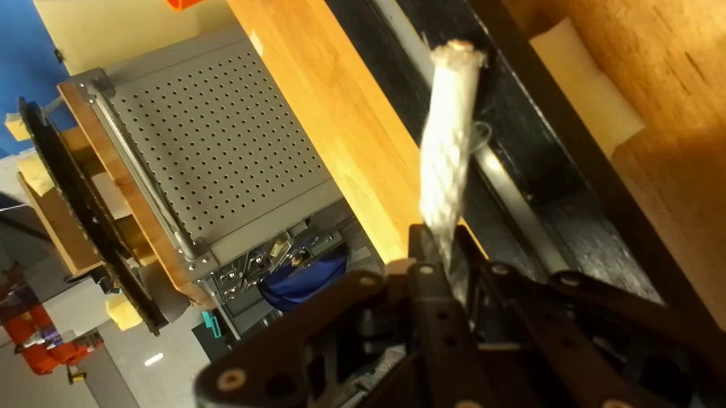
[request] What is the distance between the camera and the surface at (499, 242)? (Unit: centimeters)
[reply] ~17.7 cm.
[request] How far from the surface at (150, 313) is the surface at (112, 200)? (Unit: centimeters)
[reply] ~31.4 cm.
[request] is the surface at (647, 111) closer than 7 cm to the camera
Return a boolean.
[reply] False
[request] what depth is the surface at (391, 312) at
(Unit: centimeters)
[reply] ~12.0 cm.
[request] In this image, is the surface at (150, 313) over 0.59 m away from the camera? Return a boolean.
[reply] True
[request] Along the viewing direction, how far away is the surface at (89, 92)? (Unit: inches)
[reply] ~35.6 in.
